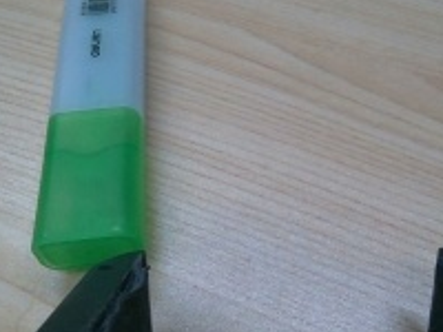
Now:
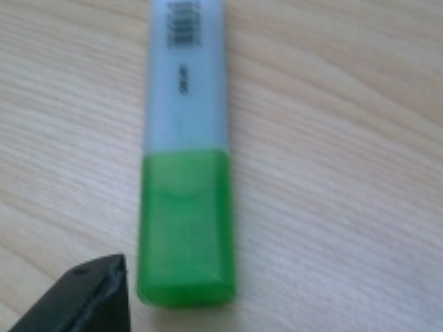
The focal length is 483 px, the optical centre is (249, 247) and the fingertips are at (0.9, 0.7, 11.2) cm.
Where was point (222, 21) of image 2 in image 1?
out of view
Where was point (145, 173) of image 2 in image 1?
[49, 132]
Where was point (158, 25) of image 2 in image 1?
out of view
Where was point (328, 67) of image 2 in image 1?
[253, 39]
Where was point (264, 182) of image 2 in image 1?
[184, 147]
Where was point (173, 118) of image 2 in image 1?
[83, 80]
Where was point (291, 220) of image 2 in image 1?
[210, 182]
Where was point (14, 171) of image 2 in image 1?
out of view
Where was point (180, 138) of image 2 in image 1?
[88, 98]
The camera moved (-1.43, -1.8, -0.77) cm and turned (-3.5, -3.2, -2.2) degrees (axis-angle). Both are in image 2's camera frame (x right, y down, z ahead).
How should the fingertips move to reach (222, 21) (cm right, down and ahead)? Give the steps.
Match in image 1: out of view, so can't triangulate
Depth by eye ≈ 16.1 cm
Right of the camera = (x - centre x) * depth / focal length = (222 - 249) * 16.1 / 483 = -0.9 cm
Down from the camera = (y - centre y) * depth / focal length = (21 - 247) * 16.1 / 483 = -7.5 cm
Offset = (right, down, depth) - fingertips = (-0.9, -7.5, 16.1) - (0.9, 0.7, 11.2) = (-1.8, -8.2, 4.9) cm
Between the fingers? no
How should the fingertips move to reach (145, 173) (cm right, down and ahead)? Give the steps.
Match in image 1: (49, 132)
Lens distortion: small
With the camera's turn undone = (49, 132) rotated by (3.5, 3.2, 2.2) degrees = (82, 96)
Parallax in y = 96 - 173 = -77 px
Pixels from centre = 96 - 247 = -151 px
Depth = (focal length * move down - pixels from centre * move ahead) / parallax = (483 * (-1.8) - (-151) * (-0.77)) / (-77) = (-869.4 - 116.27) / (-77) = -985.67 / (-77) = 12.8 cm
Right of the camera = (x - centre x) * depth / focal length = (145 - 249) * 12.8 / 483 = -2.8 cm
Down from the camera = (y - centre y) * depth / focal length = (173 - 247) * 12.8 / 483 = -2.0 cm
Offset = (right, down, depth) - fingertips = (-2.8, -2.0, 12.8) - (0.9, 0.7, 11.2) = (-3.7, -2.7, 1.6) cm
Between the fingers? no
